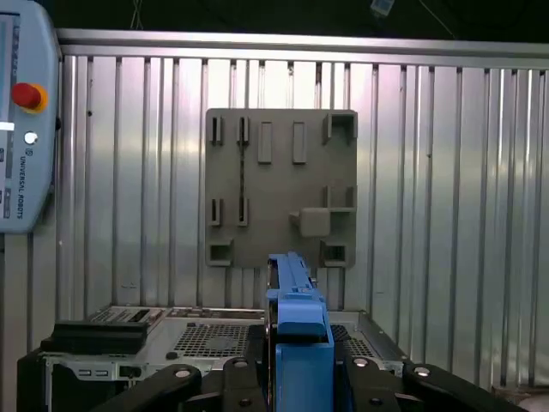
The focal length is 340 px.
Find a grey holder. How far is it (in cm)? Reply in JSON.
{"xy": [280, 193], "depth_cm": 46.8}
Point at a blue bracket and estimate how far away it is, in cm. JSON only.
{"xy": [304, 382], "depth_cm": 12.1}
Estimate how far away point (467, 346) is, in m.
0.48
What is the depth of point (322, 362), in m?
0.12
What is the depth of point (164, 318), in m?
0.44
